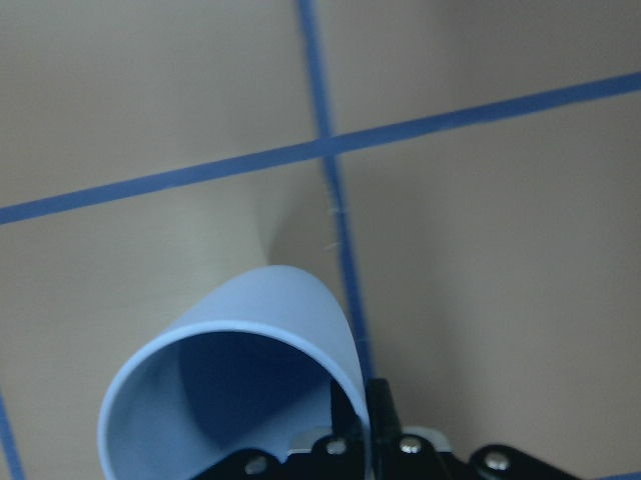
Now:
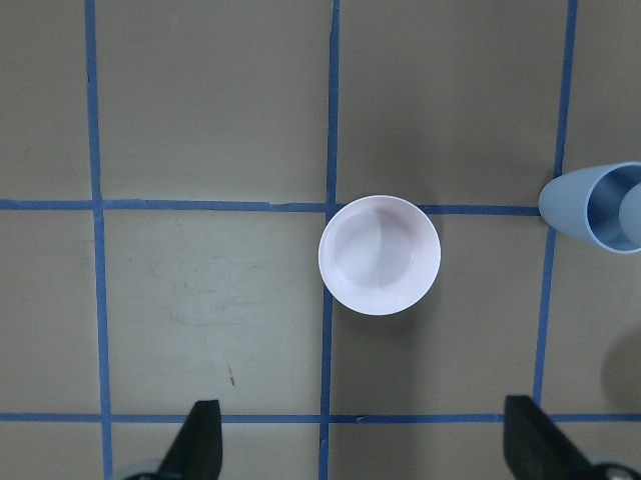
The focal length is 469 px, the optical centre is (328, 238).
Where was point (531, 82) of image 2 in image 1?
out of view
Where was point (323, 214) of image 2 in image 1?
out of view
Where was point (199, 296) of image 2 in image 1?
out of view
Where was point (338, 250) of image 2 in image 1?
out of view
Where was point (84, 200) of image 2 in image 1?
out of view
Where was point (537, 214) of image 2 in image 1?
out of view
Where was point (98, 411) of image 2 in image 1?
out of view
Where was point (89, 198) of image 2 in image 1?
out of view
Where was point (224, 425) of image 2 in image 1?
out of view
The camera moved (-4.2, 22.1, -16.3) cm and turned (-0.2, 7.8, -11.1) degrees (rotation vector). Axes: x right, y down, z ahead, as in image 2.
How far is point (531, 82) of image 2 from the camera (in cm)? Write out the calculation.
Same point in image 1: out of view, so can't triangulate
Depth by eye ≈ 46.3 cm
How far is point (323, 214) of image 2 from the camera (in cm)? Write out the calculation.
Same point in image 1: out of view, so can't triangulate
Depth by eye ≈ 47.5 cm
